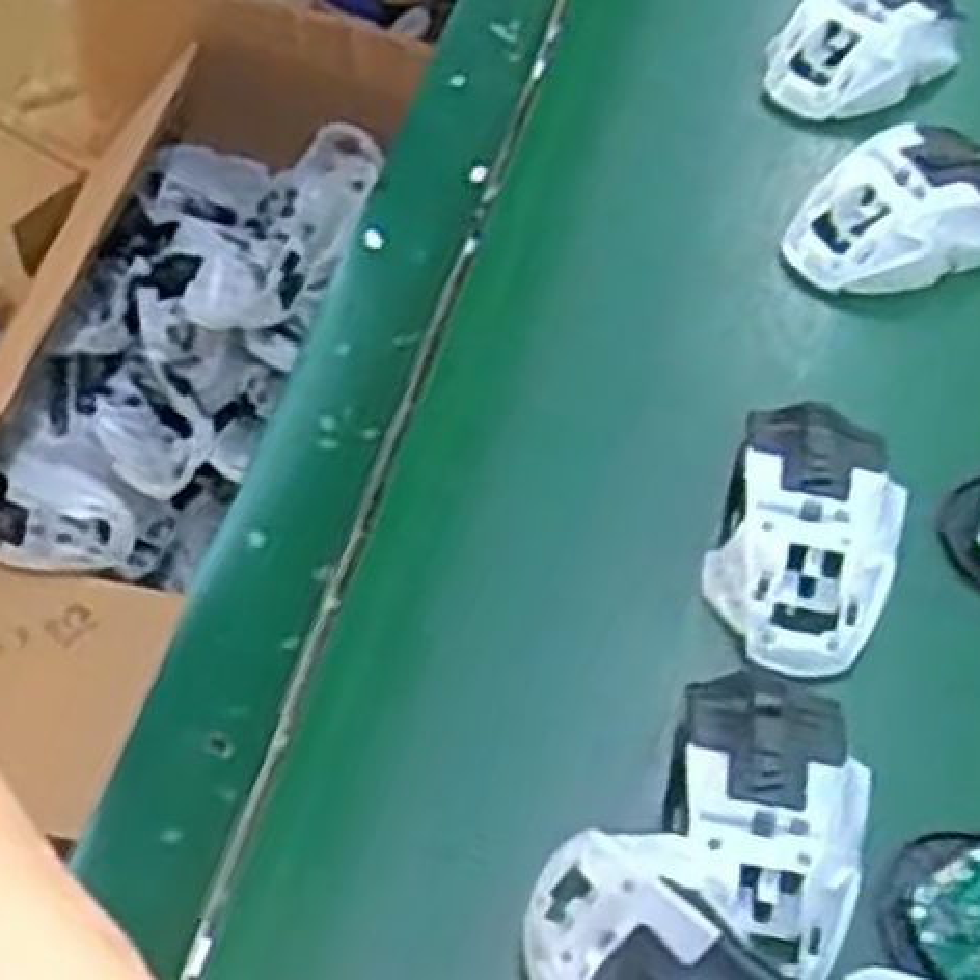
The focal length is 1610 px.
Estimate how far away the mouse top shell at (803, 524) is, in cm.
59.3
